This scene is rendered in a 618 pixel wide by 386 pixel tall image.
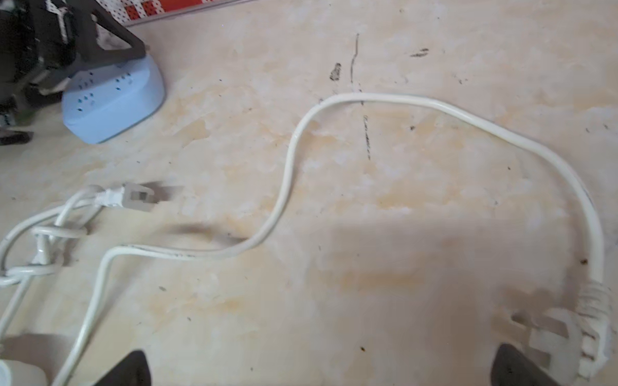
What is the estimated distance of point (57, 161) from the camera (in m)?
0.368

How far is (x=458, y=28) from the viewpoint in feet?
0.979

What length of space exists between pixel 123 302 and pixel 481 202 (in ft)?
0.842

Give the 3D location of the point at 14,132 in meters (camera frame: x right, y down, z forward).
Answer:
(-0.338, -0.066, 0.402)

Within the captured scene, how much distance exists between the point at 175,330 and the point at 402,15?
0.321 m

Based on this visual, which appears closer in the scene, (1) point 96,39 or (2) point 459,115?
(2) point 459,115

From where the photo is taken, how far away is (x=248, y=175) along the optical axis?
0.929 feet

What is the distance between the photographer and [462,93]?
262 mm

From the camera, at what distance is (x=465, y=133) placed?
0.245 meters

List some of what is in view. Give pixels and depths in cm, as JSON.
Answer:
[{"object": "three-prong plug", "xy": [565, 342], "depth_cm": 15.2}]

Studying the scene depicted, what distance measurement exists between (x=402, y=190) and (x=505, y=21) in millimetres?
180

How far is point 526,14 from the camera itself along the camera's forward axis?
11.18 inches

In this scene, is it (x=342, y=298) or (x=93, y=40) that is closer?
(x=342, y=298)

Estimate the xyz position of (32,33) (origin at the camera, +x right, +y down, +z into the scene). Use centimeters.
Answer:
(-23.3, -12.7, 29.0)

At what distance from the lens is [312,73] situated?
12.73 inches

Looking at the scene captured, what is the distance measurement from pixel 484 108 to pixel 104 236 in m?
0.318

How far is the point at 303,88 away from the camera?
12.48 inches

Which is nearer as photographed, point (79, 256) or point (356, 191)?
point (356, 191)
